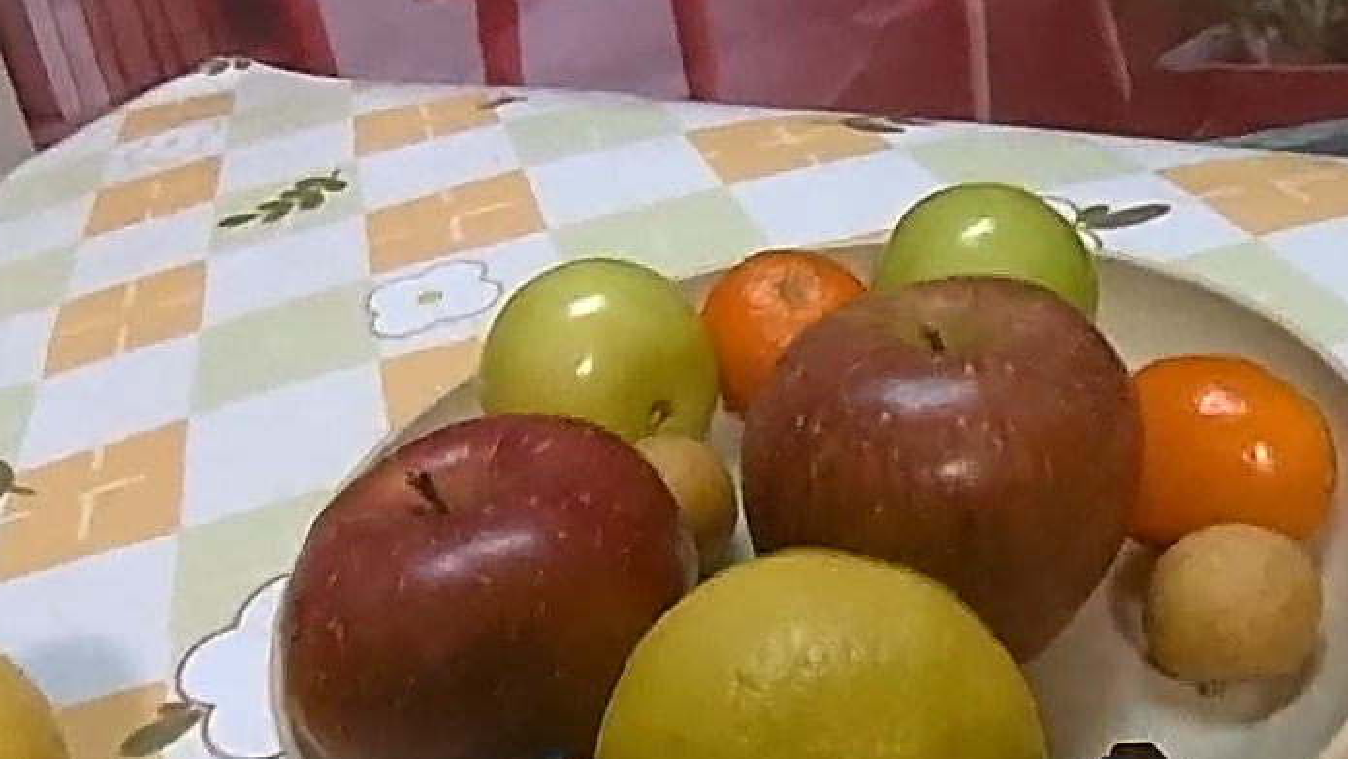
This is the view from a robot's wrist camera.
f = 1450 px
Question: If the photo were rotated 180 degrees, which side of the small tan fruit near (x=1228, y=591) would the green apple near (x=592, y=336) be on, left or right?
Answer: Right

Question: Should a person facing the camera turn right to look at the small tan fruit near (x=1228, y=591)?
Answer: No

Question: If you stood where the camera is, facing the same way, which way, right or left, would you turn your head to look straight at the bowl near (x=1240, y=730)?
Answer: Right

